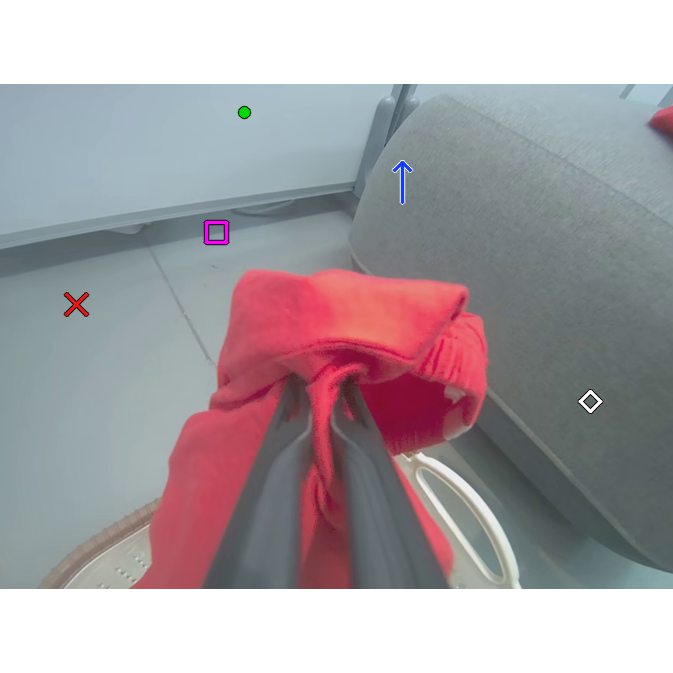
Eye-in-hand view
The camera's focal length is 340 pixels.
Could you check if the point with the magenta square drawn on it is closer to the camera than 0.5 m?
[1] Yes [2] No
2

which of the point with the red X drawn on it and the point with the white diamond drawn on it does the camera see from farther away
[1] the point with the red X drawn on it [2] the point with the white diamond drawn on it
1

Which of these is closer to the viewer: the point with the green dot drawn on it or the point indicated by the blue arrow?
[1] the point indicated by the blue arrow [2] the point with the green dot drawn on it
1

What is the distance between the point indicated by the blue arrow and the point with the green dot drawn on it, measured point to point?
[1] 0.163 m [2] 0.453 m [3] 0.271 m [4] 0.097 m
3

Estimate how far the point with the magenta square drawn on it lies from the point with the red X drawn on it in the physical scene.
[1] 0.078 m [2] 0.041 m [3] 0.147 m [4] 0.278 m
4

